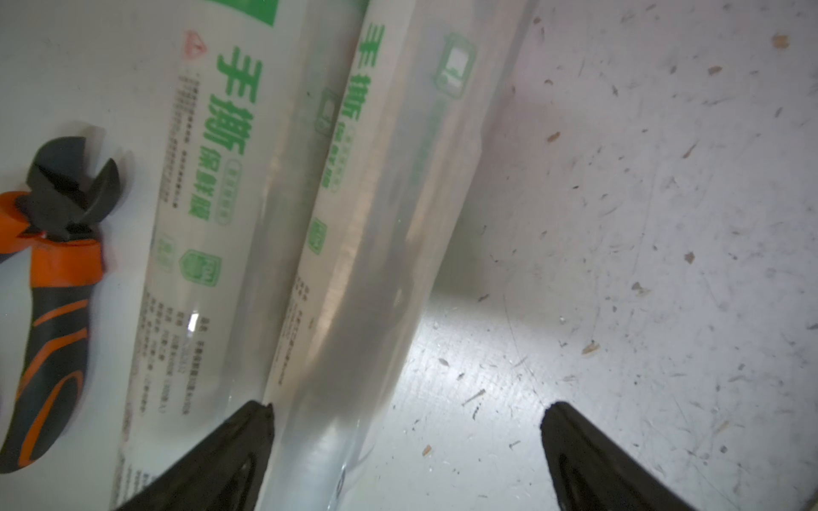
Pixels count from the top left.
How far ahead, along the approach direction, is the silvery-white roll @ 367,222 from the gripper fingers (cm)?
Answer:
Along the gripper's pointing direction, the silvery-white roll @ 367,222 lies ahead of the fingertips by 1.5cm.
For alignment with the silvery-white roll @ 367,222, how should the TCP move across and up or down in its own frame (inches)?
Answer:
To center the silvery-white roll @ 367,222 on the tool axis, the gripper moves 0.5in to the left and 2.3in up.
